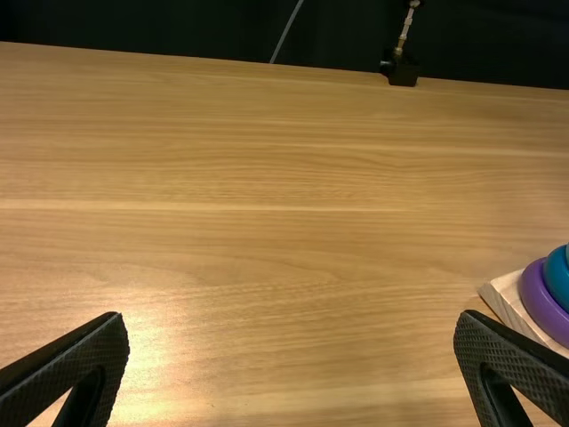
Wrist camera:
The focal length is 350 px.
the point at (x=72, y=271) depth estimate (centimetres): 24.0
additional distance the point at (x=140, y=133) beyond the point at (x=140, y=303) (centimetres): 14.6
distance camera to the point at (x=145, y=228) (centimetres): 27.9
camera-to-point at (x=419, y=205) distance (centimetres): 34.5
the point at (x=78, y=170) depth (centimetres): 31.9
